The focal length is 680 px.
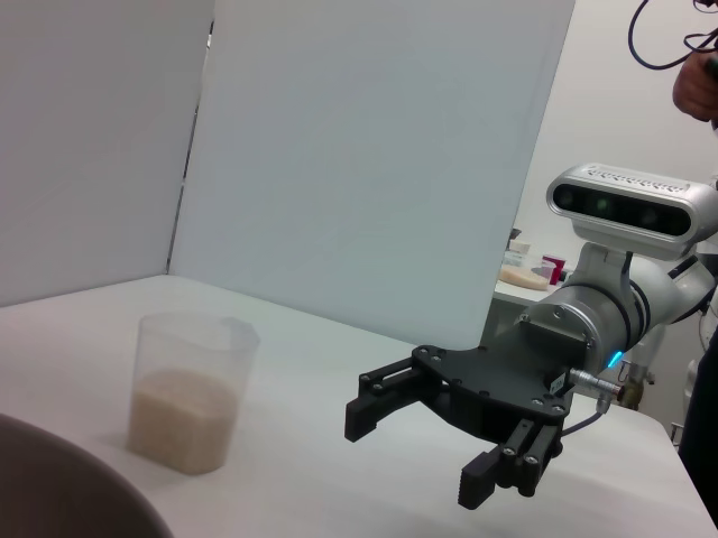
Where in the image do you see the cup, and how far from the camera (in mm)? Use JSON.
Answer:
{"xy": [187, 390], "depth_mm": 374}

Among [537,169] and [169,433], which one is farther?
[537,169]

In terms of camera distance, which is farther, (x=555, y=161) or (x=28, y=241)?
(x=555, y=161)

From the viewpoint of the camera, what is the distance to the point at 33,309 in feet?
2.00

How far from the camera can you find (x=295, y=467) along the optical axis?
0.43 metres

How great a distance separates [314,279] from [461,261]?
0.18 meters

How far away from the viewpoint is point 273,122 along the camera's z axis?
813 millimetres

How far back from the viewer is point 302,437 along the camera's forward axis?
1.564 ft

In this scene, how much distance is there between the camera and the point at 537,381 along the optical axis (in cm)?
33.9

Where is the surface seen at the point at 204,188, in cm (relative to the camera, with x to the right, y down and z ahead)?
(-18.0, -10.2, 84.0)

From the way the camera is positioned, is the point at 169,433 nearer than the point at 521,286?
Yes

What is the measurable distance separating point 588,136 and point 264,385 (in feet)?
6.75

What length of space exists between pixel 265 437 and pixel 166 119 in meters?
0.44

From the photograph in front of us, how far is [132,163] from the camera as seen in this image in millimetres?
731

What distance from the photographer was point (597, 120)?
232.4 centimetres

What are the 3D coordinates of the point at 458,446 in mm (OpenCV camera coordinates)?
(82, 134, 524)

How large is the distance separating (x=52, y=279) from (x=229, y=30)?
14.23 inches

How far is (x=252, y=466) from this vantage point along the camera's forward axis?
421mm
